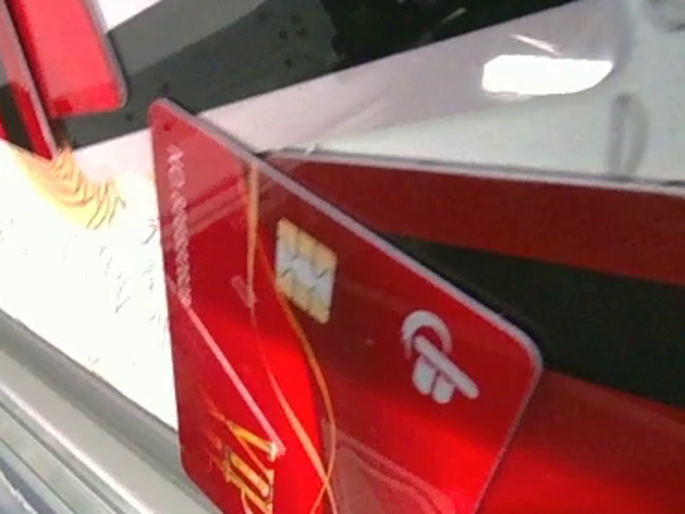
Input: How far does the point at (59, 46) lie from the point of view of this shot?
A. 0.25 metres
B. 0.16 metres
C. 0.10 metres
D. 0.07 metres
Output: C.
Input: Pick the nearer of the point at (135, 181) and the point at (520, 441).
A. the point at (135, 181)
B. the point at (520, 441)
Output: B.
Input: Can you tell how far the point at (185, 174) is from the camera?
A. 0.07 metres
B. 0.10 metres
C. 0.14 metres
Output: B.
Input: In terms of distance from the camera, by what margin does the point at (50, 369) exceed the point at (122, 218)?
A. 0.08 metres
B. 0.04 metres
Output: A.
